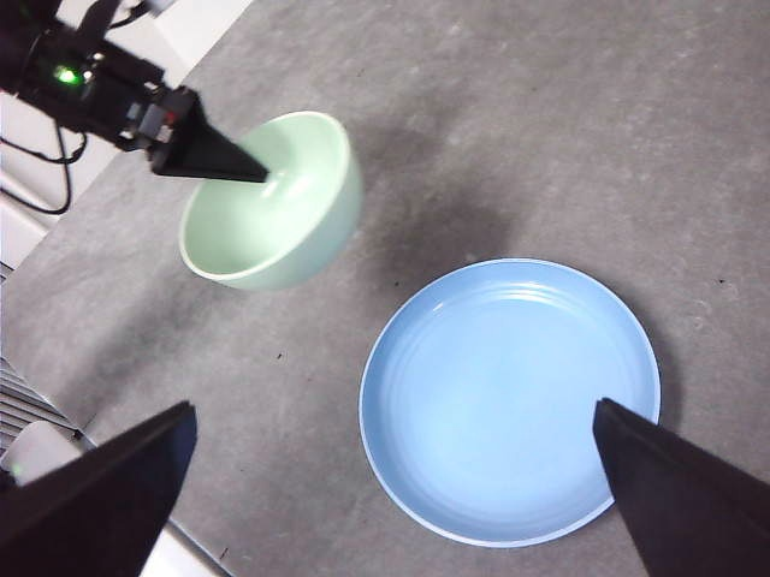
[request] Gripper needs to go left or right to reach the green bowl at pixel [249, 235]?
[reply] Left.
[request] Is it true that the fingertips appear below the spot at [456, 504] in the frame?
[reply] No.
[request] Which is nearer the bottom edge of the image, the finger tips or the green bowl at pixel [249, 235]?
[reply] The finger tips.
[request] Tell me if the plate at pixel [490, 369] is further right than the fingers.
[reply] Yes.
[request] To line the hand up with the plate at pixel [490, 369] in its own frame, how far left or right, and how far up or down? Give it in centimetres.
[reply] 6.8cm right, then 12.3cm down.
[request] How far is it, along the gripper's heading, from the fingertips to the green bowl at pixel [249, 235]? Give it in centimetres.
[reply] 29.4cm.
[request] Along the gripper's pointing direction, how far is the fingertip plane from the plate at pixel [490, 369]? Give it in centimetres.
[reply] 23.5cm.
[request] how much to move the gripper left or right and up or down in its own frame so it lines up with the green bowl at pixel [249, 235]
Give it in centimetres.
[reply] 11.0cm left, then 4.0cm down.
